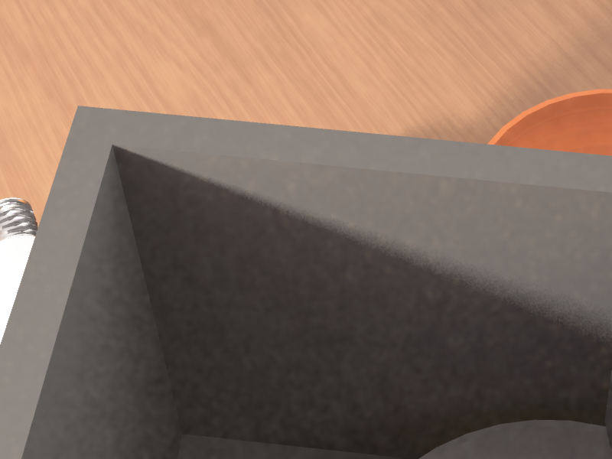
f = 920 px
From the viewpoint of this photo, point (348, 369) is 36 centimetres away.
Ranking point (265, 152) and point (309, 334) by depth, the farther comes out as point (309, 334).
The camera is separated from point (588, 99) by 51 centimetres.
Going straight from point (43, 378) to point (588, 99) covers 38 centimetres.
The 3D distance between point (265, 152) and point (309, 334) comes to 10 centimetres.
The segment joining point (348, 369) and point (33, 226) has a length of 20 centimetres.
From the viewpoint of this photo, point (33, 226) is 47 centimetres away.
